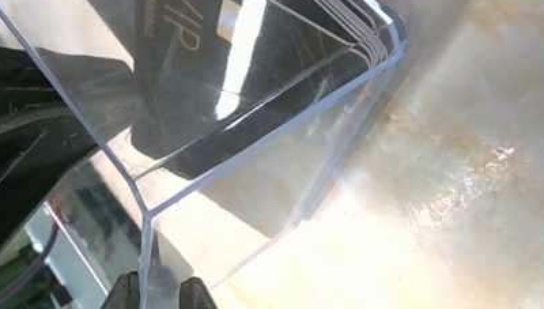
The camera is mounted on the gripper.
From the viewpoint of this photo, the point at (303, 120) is 5.3 in away.
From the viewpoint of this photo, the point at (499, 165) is 4.7 in away.
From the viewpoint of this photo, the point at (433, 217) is 5.5 in away.
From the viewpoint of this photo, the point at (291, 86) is 5.2 in away.
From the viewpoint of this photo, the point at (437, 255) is 5.7 in away.
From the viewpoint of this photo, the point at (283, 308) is 9.3 in away.
